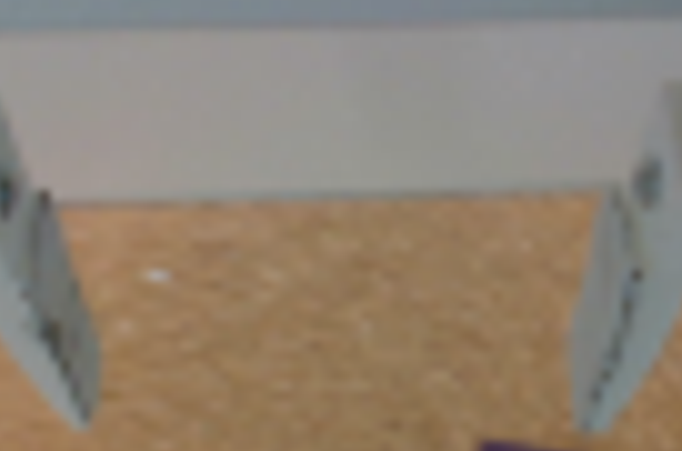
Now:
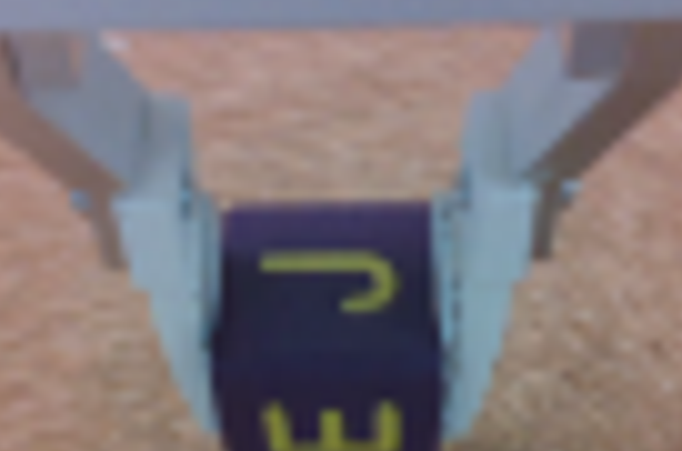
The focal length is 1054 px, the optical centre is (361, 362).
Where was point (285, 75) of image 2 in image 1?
[291, 274]
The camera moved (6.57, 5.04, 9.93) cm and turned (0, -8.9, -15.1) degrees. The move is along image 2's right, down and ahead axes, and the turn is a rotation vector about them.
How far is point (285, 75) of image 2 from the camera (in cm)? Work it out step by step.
Match in image 1: (291, 274)
Lens distortion: small
Corrected for the turn = (291, 274) rotated by (0, 8.9, 15.1) degrees = (479, 280)
Disparity in y = 280 - 75 = 205 px
Pixels from centre = 280 - 362 = -82 px
Depth = (focal length * move down - pixels from centre * move ahead) / disparity = (1054 * 5.04 - (-82) * 9.93) / 205 = (5312.16 - (-814.26)) / 205 = 6126.42 / 205 = 29.9 cm
